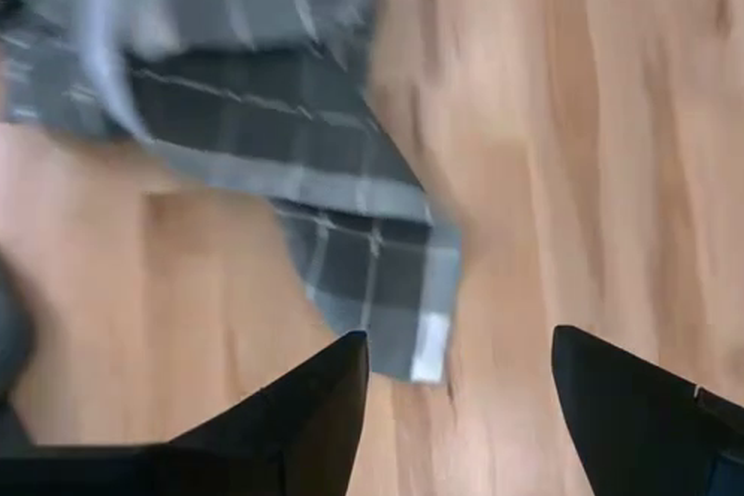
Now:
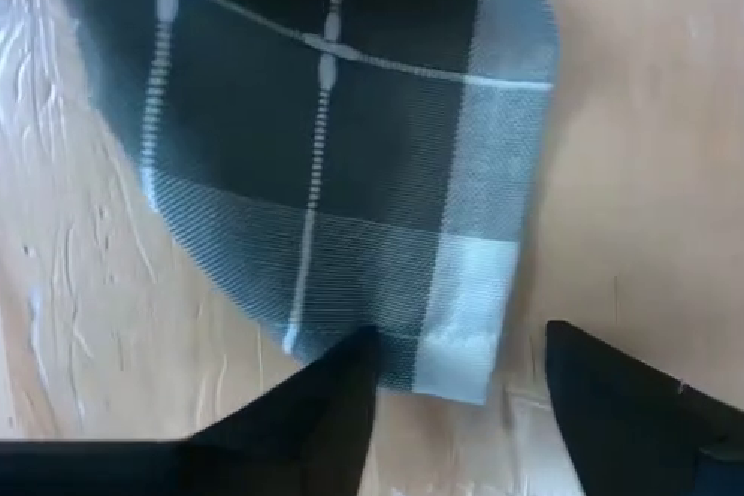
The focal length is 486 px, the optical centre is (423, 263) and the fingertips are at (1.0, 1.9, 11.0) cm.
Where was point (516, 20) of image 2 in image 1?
[446, 228]
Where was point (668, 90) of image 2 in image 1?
[511, 260]
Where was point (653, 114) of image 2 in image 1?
[506, 269]
